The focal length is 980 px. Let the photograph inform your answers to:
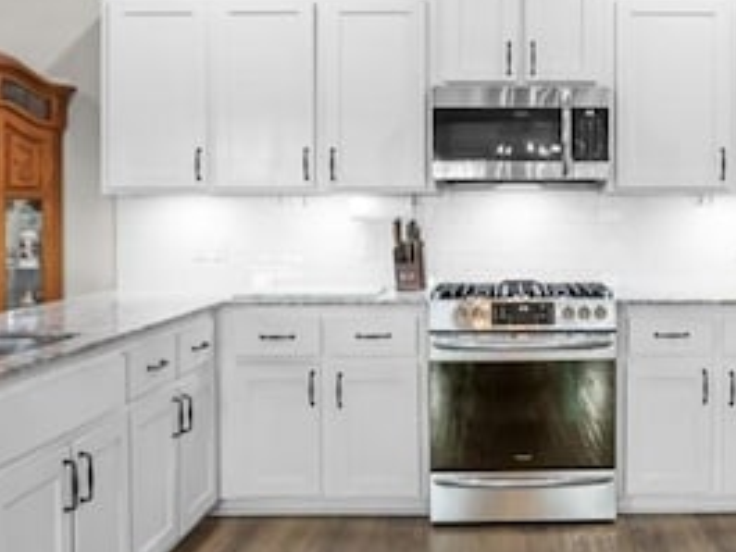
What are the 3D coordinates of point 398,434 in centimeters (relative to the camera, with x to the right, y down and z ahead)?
(15, 68, 430)

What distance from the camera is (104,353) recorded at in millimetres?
3166

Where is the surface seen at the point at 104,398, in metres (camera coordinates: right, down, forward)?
(-0.78, 0.36, 3.15)

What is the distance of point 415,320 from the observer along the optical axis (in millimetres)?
4270

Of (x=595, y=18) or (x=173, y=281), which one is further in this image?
(x=173, y=281)

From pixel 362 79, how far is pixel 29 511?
2.46 metres

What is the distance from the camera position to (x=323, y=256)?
4.89m

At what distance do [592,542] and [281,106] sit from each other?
7.65ft

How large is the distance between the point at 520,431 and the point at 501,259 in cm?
96

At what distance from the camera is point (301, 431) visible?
14.3 feet

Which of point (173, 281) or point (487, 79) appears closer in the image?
point (487, 79)

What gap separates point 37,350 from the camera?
9.23ft

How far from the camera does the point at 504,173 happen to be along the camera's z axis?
4369 mm

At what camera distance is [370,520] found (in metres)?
4.34

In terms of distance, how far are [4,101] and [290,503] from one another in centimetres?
219

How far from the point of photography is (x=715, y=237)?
4.64m

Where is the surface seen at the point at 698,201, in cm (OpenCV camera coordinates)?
(162, -37, 462)

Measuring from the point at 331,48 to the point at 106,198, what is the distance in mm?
1397

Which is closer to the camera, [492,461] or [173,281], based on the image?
[492,461]

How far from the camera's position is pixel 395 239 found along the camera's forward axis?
480 centimetres

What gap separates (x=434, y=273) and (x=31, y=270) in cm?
186
